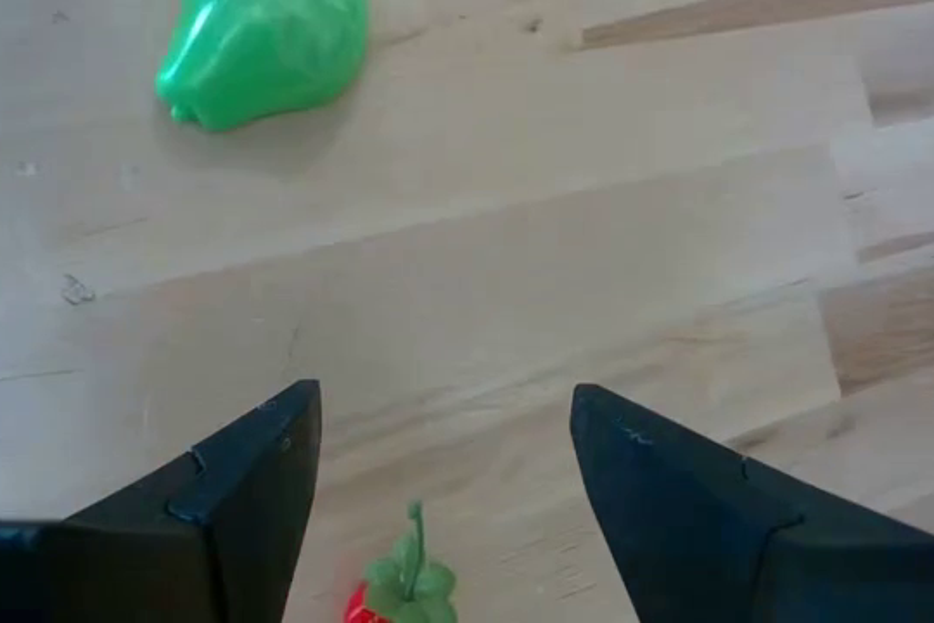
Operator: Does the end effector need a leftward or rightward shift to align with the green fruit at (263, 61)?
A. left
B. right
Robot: A
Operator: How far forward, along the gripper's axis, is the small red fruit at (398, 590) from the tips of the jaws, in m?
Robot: 0.018m.
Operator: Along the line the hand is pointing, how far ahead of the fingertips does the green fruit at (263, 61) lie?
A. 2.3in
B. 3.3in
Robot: A
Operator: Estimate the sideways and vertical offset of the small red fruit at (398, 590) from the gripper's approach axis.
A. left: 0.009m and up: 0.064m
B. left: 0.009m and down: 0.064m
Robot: B
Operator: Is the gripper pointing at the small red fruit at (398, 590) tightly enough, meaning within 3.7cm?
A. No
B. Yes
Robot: A
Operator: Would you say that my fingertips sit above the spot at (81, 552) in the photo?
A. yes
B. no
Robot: A
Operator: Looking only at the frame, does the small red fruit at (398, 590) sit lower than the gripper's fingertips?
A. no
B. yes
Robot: B
